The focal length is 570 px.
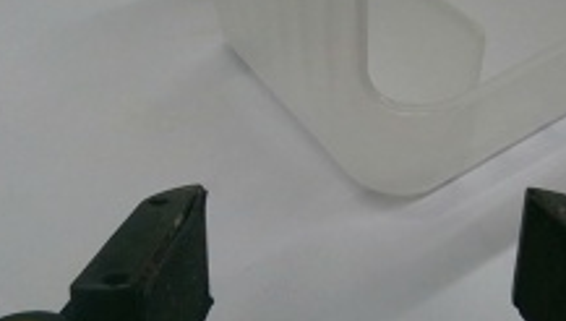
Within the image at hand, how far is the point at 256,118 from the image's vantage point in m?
0.23

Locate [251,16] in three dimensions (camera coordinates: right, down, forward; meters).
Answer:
(-0.011, -0.053, 0.214)

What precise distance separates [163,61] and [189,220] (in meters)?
0.18

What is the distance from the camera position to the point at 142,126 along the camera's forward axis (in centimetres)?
23.0

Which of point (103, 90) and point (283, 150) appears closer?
point (283, 150)

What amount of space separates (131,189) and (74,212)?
0.83 inches

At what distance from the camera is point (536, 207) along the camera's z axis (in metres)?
0.09

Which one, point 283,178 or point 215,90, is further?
point 215,90

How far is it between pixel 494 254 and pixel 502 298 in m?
0.02

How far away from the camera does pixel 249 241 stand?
0.19 meters

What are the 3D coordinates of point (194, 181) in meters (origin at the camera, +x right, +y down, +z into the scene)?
(-0.032, 0.008, 0.209)

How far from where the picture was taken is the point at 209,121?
230 millimetres

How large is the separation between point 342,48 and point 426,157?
1.76 inches

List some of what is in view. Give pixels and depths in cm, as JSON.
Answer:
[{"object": "bin", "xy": [483, 1], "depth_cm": 25.6}]

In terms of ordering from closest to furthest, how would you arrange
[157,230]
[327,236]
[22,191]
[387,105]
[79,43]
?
1. [157,230]
2. [387,105]
3. [327,236]
4. [22,191]
5. [79,43]

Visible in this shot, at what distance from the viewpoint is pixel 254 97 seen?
0.780 feet

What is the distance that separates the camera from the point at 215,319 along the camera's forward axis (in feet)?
0.56

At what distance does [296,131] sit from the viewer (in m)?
0.22
